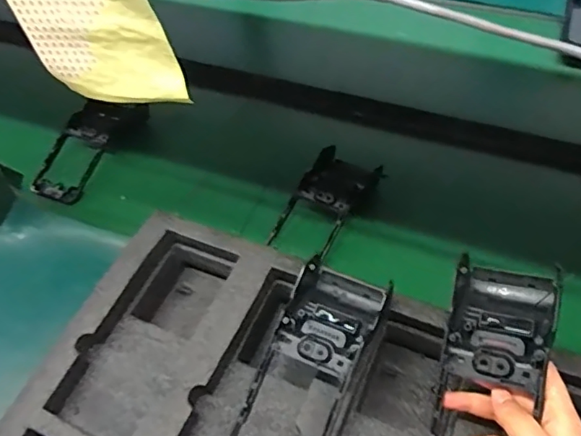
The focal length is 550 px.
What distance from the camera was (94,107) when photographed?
75.4cm

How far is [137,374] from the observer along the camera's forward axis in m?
0.50

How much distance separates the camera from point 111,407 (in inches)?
19.19

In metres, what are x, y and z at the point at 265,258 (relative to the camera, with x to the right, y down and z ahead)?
(-0.023, 0.038, 0.524)

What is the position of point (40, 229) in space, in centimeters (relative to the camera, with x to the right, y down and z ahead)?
(-30.2, 1.3, 68.3)

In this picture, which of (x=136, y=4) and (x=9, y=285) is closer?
(x=136, y=4)

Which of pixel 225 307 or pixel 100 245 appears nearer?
pixel 225 307

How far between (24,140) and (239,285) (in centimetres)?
50.8

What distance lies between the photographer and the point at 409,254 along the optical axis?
62.4 centimetres

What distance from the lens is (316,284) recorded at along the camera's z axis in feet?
1.65

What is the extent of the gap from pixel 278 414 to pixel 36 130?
60.6 centimetres

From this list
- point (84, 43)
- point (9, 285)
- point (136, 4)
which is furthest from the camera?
point (9, 285)

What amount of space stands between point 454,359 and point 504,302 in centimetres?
6.8

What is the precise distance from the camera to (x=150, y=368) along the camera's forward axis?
0.50 metres

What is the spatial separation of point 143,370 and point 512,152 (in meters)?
0.53

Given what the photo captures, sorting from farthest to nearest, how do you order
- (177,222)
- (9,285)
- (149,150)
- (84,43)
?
(149,150)
(9,285)
(177,222)
(84,43)

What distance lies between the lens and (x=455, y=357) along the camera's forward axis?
397mm

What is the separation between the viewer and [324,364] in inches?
16.96

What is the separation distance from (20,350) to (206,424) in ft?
0.87

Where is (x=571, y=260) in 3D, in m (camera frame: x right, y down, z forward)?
(0.369, 0.056, 0.693)

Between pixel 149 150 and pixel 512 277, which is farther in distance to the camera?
pixel 149 150

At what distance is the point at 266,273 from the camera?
516mm

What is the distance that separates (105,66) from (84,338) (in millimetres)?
238
